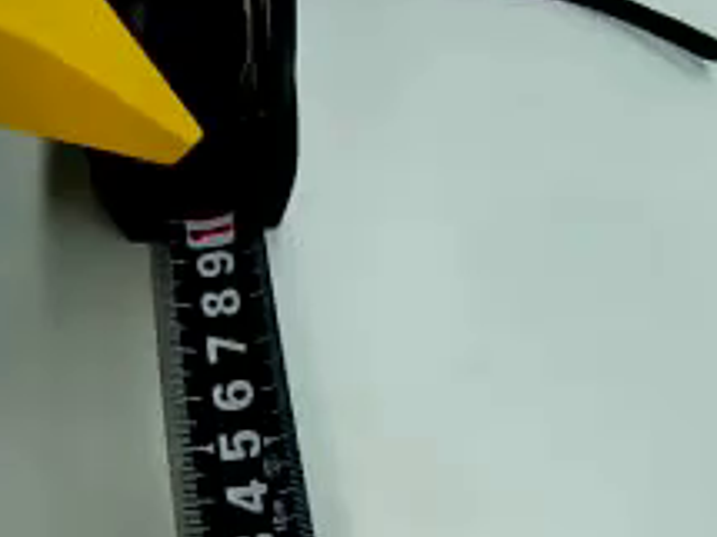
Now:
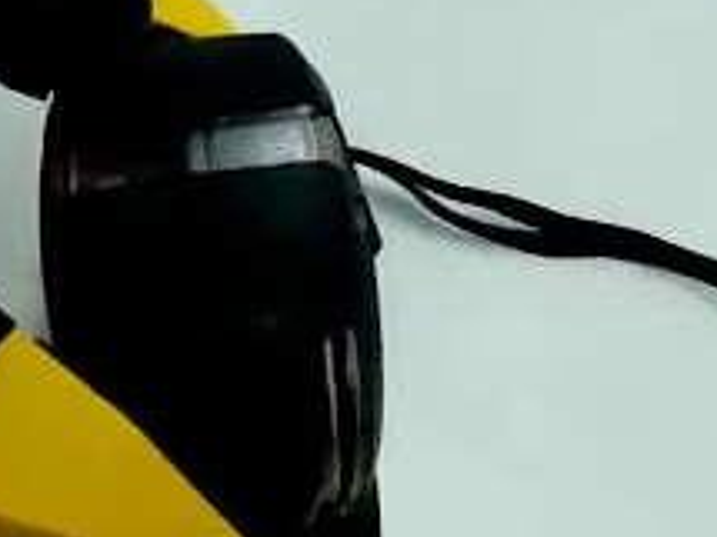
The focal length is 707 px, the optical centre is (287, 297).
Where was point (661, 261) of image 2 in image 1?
[600, 5]
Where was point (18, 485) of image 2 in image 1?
out of view
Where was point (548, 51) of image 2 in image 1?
out of view
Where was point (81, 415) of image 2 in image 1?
out of view
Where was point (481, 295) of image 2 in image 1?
[427, 11]
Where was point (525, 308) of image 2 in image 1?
[465, 25]
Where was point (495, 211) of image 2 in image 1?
out of view
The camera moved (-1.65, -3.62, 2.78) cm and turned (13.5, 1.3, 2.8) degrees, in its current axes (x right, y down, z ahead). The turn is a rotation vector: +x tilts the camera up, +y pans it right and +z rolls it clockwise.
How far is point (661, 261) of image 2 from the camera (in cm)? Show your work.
Match in image 1: (600, 5)
Lens distortion: too large to triangulate
Depth by eye ≈ 17.3 cm
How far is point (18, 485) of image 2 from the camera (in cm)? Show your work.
Match in image 1: out of view, so can't triangulate
Depth by eye ≈ 6.3 cm
